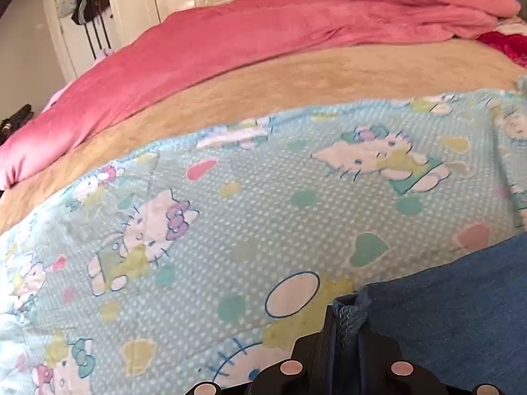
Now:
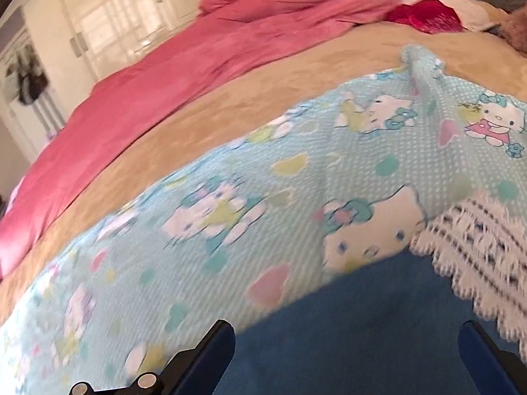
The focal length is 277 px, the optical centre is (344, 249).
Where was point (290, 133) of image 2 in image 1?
[450, 115]
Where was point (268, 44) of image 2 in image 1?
[379, 26]
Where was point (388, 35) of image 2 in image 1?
[487, 56]
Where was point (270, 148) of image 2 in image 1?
[432, 120]
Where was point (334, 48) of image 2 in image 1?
[444, 52]
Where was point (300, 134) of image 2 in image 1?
[459, 120]
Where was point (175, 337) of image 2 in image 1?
[370, 271]
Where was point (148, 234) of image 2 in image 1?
[295, 156]
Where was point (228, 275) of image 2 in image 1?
[429, 219]
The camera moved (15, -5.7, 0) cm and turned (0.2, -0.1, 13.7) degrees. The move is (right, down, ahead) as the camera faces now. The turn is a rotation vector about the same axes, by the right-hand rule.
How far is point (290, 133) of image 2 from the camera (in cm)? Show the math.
In image 1: (450, 115)
Lens distortion: too large to triangulate
Depth ≈ 29.4 cm
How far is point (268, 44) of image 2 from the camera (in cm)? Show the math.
In image 1: (379, 26)
Lens distortion: too large to triangulate
Depth ≈ 55.4 cm
